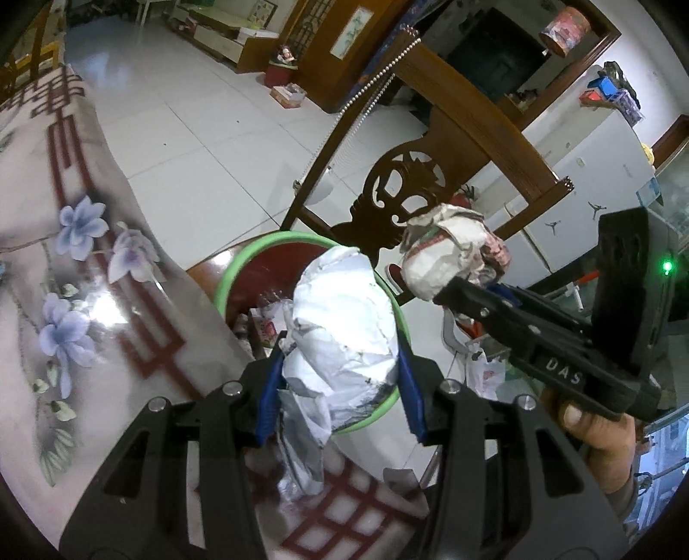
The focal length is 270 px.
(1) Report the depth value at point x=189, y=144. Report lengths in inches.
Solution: The estimated depth of point x=189, y=144 from the camera is 44.5 in.
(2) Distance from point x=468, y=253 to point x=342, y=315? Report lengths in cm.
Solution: Measured point to point, point x=342, y=315 and point x=468, y=253 are 7.8 cm apart.
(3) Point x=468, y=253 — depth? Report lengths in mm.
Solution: The depth of point x=468, y=253 is 130 mm.
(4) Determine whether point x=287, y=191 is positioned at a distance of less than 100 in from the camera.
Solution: Yes.
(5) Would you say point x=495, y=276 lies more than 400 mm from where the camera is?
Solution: No.
